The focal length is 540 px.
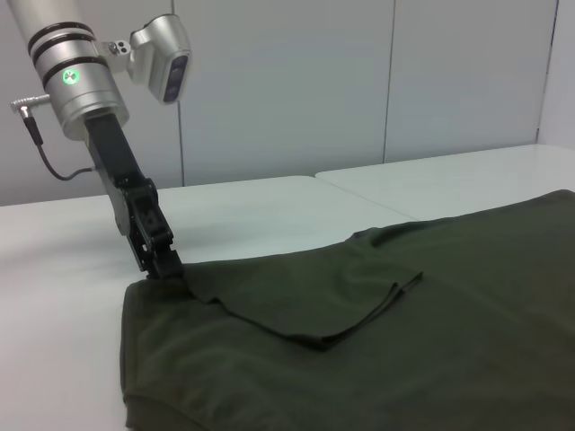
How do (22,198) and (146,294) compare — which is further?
(22,198)

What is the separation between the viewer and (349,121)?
1.002 meters

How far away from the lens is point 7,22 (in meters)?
0.753

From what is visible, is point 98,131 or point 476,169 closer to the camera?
point 98,131

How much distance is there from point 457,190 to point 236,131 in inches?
14.70

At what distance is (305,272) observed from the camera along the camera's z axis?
525 millimetres

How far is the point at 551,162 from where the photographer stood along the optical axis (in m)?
1.032

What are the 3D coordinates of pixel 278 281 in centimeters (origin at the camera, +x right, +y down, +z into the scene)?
(-1.4, 6.0, 50.5)

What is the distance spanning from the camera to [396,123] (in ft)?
3.423

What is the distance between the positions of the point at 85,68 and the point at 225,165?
43.9 cm

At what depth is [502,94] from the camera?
1.121m

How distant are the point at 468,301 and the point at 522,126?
0.813 meters

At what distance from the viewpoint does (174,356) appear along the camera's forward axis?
38.9 centimetres

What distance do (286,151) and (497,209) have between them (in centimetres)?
38.4

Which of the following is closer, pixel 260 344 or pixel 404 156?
pixel 260 344

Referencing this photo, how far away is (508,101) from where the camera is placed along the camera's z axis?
1.132m

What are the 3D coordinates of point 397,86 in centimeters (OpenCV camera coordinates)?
(19.6, -24.3, 101.9)
